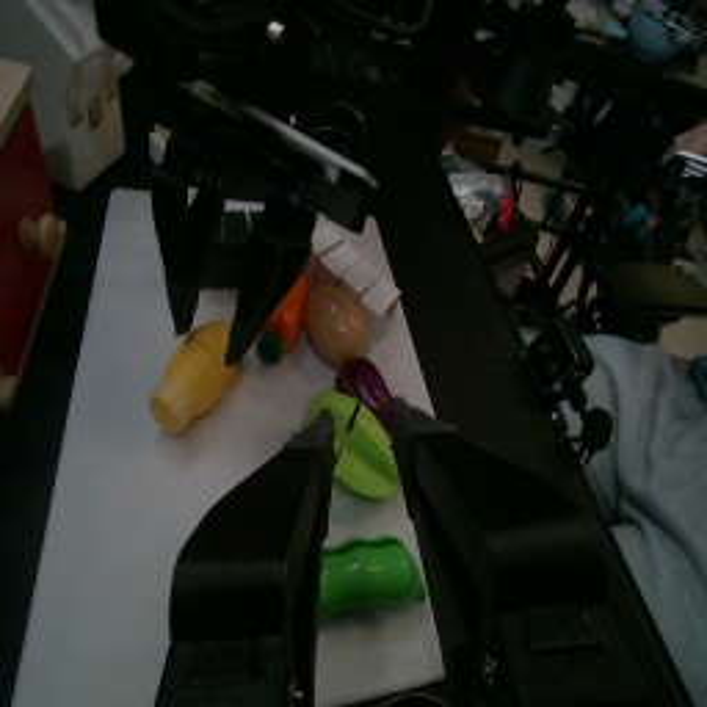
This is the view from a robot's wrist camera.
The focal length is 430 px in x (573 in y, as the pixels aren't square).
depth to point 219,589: 7 cm
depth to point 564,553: 7 cm
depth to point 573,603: 7 cm
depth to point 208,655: 7 cm
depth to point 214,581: 7 cm
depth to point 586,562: 7 cm
